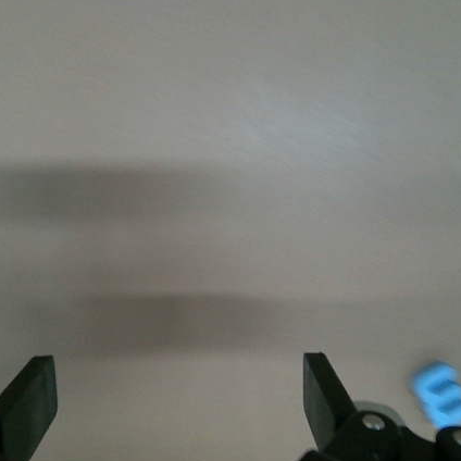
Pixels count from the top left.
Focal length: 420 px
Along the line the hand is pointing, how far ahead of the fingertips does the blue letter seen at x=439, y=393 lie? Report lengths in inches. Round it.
3

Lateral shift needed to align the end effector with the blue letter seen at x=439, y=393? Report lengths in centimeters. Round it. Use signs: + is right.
15

